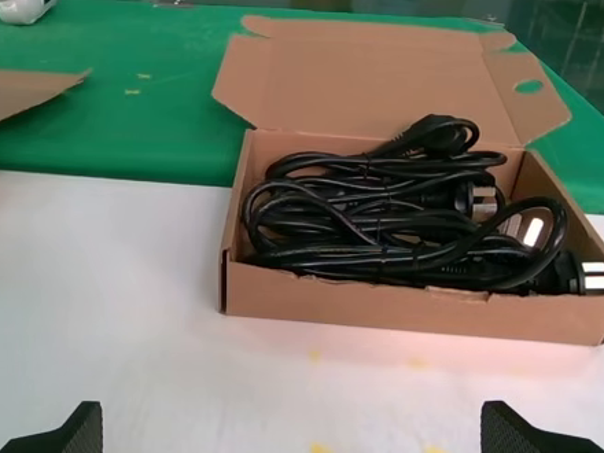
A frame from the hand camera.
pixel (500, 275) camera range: 13.3 inches
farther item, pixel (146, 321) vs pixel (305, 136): pixel (305, 136)
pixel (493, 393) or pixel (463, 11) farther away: pixel (463, 11)
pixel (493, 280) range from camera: 13.1 inches
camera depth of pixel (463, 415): 11.9 inches
